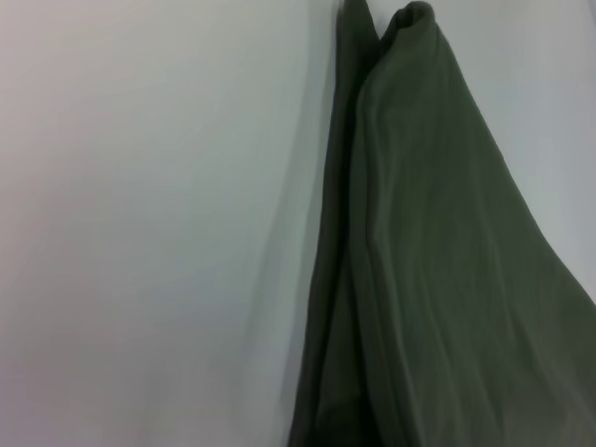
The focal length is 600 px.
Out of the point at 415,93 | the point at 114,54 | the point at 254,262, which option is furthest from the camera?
the point at 415,93

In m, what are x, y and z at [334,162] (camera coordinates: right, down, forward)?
(0.014, -0.024, 0.232)

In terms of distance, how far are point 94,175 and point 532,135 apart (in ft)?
1.507

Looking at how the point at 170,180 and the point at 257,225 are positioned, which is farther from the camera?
the point at 257,225

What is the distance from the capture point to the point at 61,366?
126 mm

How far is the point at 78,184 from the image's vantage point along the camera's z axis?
0.137 meters

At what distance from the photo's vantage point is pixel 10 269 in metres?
0.121

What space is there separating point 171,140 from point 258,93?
48mm

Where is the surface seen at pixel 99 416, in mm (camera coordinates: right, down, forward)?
(-43, 42, 131)

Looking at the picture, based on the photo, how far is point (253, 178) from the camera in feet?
0.625

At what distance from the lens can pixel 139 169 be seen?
15.3 cm

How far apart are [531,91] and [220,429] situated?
48.4 centimetres

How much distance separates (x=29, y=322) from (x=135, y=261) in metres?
0.030

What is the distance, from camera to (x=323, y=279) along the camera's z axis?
210 mm

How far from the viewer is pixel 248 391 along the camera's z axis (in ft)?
0.562

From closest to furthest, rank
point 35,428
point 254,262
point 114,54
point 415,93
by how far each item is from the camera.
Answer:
point 35,428 → point 114,54 → point 254,262 → point 415,93

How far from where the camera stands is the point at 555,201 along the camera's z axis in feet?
1.821

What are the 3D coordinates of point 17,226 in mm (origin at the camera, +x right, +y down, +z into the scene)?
(-57, 1, 123)

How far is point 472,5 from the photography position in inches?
17.16

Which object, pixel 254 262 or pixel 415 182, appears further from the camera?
pixel 415 182

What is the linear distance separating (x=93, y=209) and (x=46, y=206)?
12 millimetres

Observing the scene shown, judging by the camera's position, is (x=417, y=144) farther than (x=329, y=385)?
Yes

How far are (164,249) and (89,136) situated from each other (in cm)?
3.3
